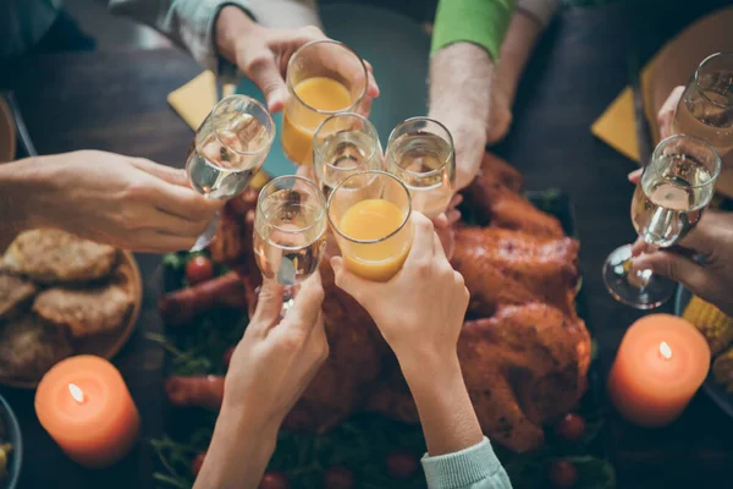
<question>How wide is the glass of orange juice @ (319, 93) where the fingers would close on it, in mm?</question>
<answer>Looks like 66 millimetres.</answer>
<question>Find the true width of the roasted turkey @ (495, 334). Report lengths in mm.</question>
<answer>Something like 255 millimetres.</answer>
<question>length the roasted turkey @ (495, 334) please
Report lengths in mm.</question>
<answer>Roughly 368 millimetres.</answer>
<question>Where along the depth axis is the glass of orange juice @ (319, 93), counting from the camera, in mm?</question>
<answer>About 939 millimetres.</answer>
